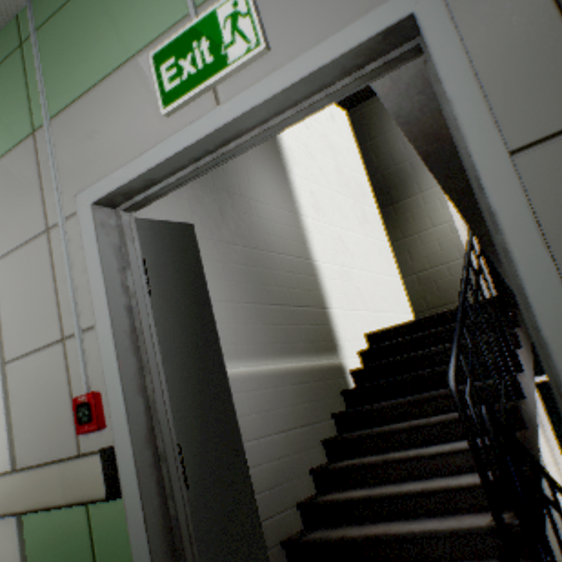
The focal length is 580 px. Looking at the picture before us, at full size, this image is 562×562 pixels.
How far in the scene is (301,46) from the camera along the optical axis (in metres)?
1.86

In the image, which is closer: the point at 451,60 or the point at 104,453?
the point at 451,60

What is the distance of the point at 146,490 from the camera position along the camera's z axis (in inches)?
81.9

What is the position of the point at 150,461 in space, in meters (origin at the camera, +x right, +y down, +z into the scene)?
(-0.49, 0.66, 2.14)

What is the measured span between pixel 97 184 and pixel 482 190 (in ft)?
4.70

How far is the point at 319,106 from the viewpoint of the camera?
6.52ft

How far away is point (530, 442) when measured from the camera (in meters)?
4.14

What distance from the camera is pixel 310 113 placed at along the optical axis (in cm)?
206

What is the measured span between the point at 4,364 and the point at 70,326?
48 centimetres

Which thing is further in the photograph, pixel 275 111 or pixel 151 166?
pixel 151 166

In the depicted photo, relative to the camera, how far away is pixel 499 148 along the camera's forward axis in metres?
1.53

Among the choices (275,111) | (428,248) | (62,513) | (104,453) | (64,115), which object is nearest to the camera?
(275,111)

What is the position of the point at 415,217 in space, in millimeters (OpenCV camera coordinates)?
(1737, -876, 8075)

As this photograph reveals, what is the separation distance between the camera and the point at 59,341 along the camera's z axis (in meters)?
2.37

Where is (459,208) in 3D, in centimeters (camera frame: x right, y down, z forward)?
(138, -59, 485)

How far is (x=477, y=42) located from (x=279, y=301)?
143 inches

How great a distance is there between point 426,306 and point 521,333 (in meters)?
2.67

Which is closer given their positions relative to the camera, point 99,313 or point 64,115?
point 99,313

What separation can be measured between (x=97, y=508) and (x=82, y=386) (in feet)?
1.50

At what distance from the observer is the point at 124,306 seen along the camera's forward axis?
2.27m

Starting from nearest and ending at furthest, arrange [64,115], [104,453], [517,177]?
1. [517,177]
2. [104,453]
3. [64,115]

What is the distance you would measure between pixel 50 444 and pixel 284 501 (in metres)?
2.26

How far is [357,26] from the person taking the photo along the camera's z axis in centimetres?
174
